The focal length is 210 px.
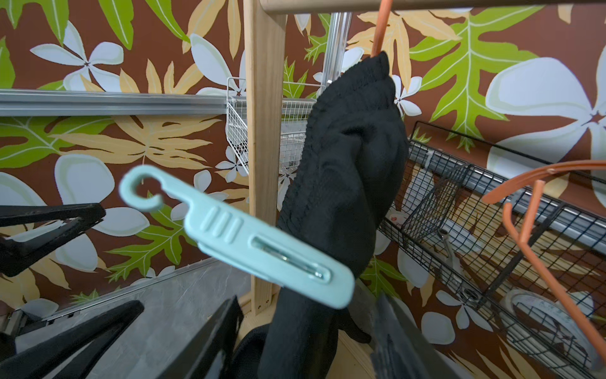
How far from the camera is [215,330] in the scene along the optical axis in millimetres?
77

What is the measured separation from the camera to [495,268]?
1.187ft

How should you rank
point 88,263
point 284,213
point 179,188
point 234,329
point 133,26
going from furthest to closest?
point 88,263, point 133,26, point 284,213, point 234,329, point 179,188

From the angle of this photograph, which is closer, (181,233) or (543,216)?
(543,216)

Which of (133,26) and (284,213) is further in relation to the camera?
(133,26)

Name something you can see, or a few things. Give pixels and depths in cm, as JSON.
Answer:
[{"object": "teal clothespin", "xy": [236, 239], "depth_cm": 6.4}]

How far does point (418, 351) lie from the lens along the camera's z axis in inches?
2.58

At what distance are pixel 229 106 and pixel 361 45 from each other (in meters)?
0.337

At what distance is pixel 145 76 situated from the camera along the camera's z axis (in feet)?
1.243

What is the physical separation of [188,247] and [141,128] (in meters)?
0.328

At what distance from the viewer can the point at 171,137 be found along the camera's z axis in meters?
0.449

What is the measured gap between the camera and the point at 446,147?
38.9 centimetres

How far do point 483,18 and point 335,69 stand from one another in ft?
1.039

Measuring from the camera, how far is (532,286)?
323 mm

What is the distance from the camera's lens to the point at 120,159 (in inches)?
16.39

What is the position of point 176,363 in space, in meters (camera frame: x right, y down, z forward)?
(-0.038, 0.049, 0.064)

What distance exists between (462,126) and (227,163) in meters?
0.505

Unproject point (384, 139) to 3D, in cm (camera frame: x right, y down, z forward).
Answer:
(4.7, -2.6, 12.2)
